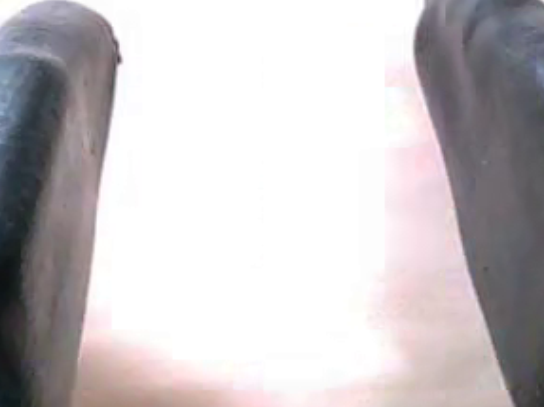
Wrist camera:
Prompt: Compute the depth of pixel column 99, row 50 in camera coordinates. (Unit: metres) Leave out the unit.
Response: 0.084

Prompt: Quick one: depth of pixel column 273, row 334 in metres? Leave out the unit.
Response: 0.179

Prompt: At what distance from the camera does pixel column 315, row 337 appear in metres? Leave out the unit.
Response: 0.175

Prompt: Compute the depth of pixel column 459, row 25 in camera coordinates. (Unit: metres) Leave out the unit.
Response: 0.085

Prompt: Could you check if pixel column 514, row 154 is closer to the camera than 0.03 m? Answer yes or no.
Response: No.

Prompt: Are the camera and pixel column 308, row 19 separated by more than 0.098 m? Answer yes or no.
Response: Yes.

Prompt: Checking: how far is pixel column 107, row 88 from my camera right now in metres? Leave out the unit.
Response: 0.088

